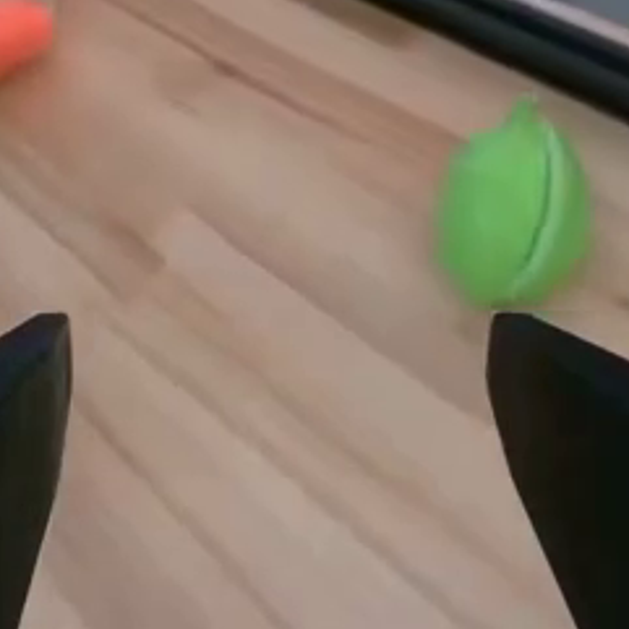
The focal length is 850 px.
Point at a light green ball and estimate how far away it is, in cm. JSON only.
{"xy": [518, 194], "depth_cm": 28.7}
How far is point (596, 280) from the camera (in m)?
0.30
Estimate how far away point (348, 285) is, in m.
0.33
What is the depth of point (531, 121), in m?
0.31
